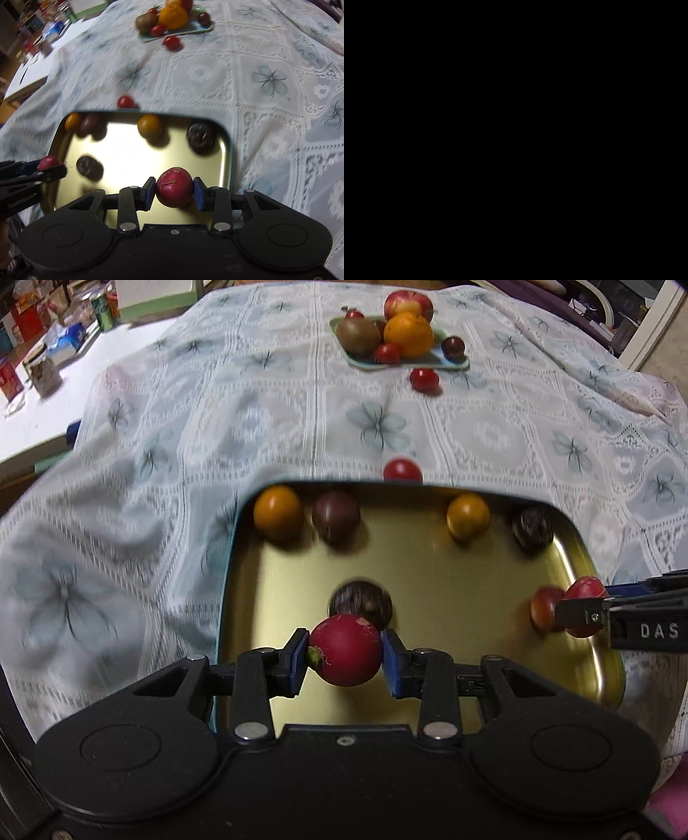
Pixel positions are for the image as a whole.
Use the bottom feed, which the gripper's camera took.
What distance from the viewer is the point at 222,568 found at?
23.3 cm

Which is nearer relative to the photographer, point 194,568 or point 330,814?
point 330,814

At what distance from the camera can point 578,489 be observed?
310 mm

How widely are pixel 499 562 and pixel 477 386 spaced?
0.870 ft

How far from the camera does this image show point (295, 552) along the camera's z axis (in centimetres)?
24.8

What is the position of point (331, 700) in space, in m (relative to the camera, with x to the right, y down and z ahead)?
(-0.011, 0.094, 0.202)

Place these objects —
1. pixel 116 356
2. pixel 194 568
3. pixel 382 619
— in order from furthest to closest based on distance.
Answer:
1. pixel 116 356
2. pixel 194 568
3. pixel 382 619

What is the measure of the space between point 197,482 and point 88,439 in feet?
0.622

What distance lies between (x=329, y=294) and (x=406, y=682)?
0.694 meters

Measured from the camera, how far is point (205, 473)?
26.6cm

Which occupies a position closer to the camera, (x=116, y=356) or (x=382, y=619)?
(x=382, y=619)

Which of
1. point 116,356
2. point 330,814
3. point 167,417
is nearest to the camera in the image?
point 330,814

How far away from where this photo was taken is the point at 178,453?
0.910 feet

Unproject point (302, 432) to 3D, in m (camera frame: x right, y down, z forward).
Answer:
(-0.042, -0.119, 0.281)

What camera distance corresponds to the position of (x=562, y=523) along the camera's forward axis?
271 mm

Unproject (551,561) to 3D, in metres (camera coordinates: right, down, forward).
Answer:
(0.202, 0.001, 0.272)

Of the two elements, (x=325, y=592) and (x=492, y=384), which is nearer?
(x=325, y=592)

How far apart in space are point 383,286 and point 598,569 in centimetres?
72.6

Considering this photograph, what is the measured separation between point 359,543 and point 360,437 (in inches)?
4.33

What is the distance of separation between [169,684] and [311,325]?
0.505 m

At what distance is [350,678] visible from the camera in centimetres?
13.2

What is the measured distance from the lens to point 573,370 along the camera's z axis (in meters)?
0.462

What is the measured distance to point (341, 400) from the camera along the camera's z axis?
0.314m
